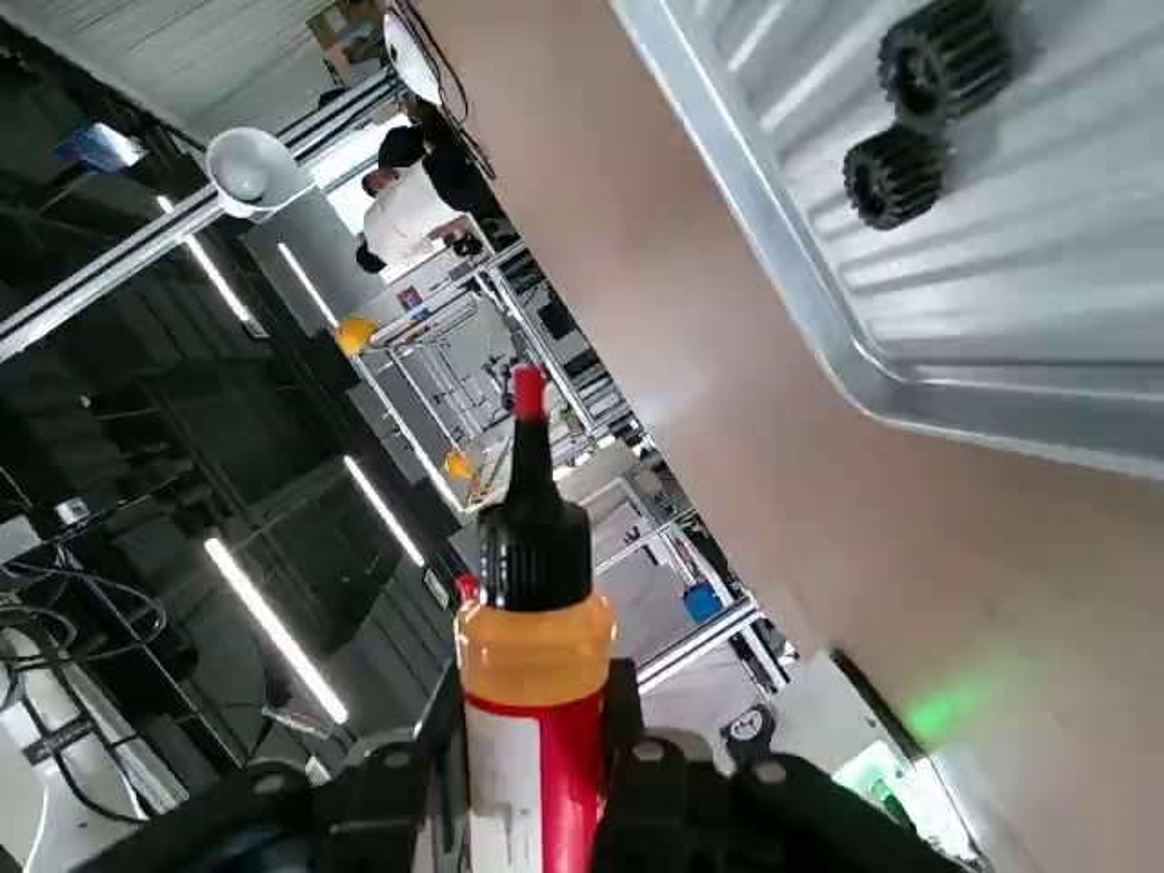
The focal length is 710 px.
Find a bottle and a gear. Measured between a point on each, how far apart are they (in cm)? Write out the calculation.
Bottle: at (535, 632), depth ≈ 12.2 cm
Gear: at (895, 164), depth ≈ 15.5 cm
Gap across the image ≈ 12.2 cm
Depth gap = 15.5 - 12.2 = 3.3 cm
Distance = sqrt(gap across the image^2 + depth gap^2) = sqrt(12.2^2 + 3.3^2) = 12.6 cm
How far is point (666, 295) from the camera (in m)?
0.490
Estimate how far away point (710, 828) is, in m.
0.098
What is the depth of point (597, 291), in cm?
77.7
